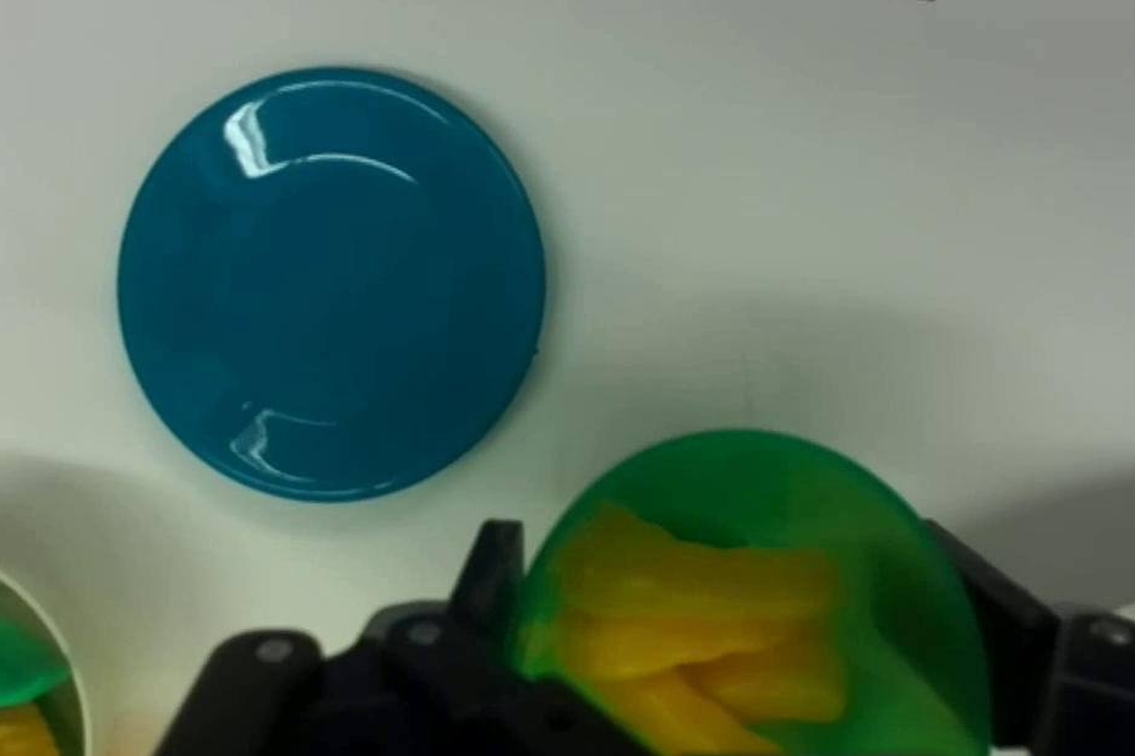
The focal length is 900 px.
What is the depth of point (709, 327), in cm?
20.9
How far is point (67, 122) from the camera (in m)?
0.216
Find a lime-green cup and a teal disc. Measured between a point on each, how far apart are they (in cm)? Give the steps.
Lime-green cup: pixel (746, 470), depth ≈ 15.1 cm
Teal disc: pixel (329, 281), depth ≈ 20.7 cm
Gap in the image plane ≈ 9.2 cm
Depth gap = 20.7 − 15.1 = 5.6 cm
Distance = √(gap in the image plane² + depth gap²) = √(9.2² + 5.6²) = 10.8 cm
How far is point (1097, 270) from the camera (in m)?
0.206
